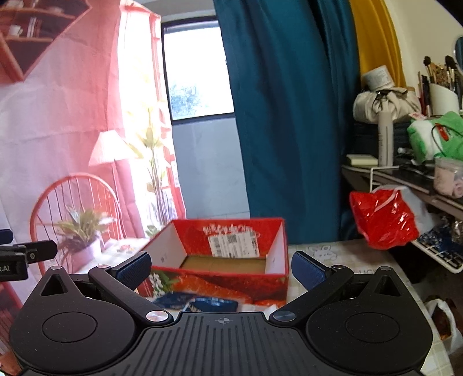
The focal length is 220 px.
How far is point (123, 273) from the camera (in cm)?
9.5
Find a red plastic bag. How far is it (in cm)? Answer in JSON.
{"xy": [382, 223], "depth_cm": 35.4}
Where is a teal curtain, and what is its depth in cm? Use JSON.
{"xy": [284, 116], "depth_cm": 51.4}
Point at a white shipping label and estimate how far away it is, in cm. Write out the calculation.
Location: (234, 244)
Endpoints: (211, 249), (257, 243)
Size in pixels = sqrt((257 - 211)**2 + (249 - 243)**2) = 46 px
True size ~ 12.6 cm
Depth = focal length * true size / size in pixels = 220 * 12.6 / 46 = 60.3 cm
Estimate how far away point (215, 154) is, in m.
2.118
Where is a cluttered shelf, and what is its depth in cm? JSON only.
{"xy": [405, 176], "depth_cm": 36.1}
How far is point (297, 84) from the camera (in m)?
0.461
